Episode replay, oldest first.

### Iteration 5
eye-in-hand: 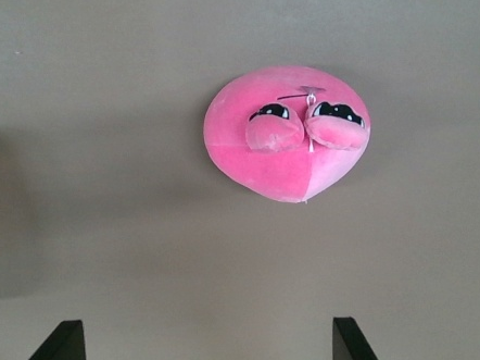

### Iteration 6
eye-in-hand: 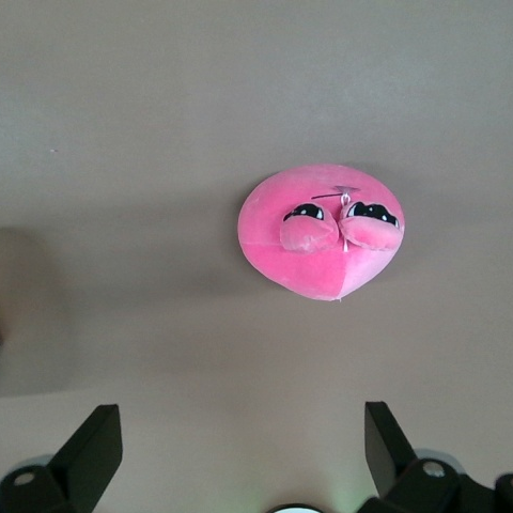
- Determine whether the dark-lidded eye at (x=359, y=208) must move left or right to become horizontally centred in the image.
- Left.
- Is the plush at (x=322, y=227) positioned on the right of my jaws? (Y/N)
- Y.
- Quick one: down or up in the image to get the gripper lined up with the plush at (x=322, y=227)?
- Up.
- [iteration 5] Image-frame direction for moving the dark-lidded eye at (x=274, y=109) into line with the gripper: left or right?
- Left.
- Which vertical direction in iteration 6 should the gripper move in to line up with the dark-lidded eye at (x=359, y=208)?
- Up.
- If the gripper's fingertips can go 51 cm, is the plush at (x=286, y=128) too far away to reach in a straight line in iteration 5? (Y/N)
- N.
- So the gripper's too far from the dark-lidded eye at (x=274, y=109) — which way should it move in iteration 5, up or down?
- Up.
